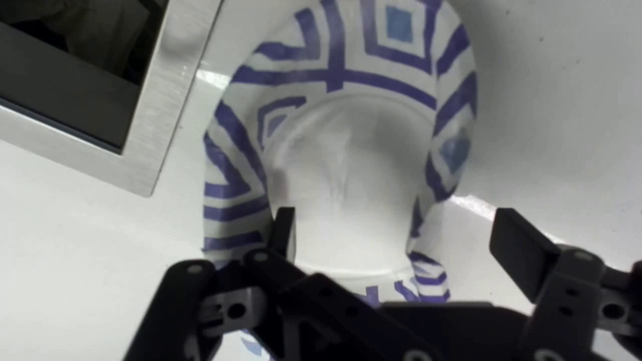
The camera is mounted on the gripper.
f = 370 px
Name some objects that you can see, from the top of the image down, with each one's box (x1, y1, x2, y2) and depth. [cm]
- silver metal framed box: [0, 0, 222, 196], 14.4 cm
- white and purple patterned bowl: [203, 0, 477, 302], 16.1 cm

